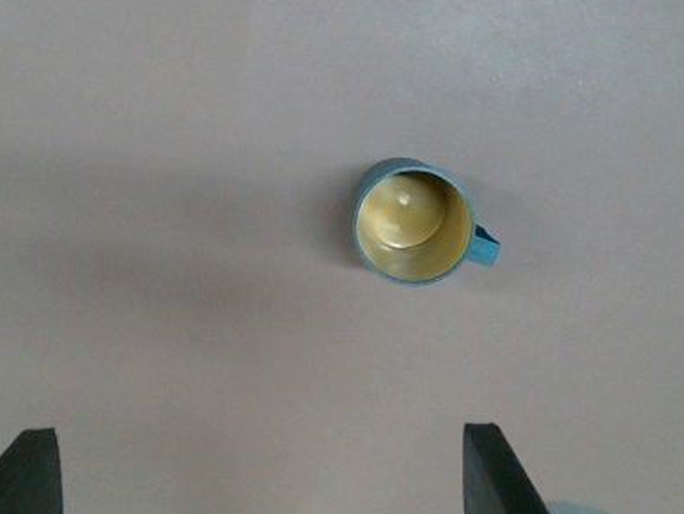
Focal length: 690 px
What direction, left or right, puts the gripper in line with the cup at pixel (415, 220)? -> right
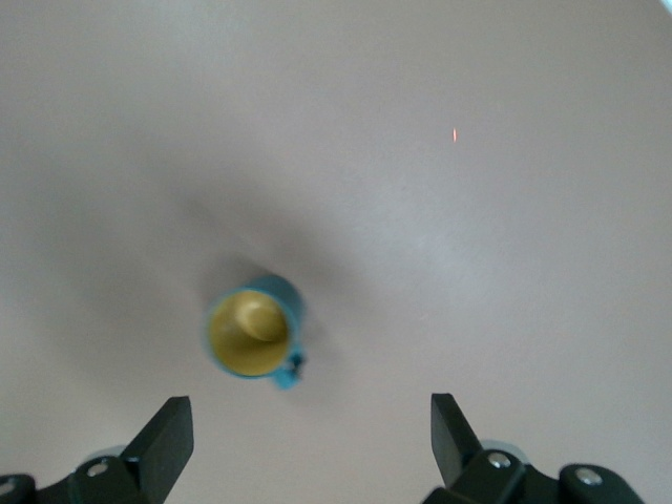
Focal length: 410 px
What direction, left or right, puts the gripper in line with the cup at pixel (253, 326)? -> left
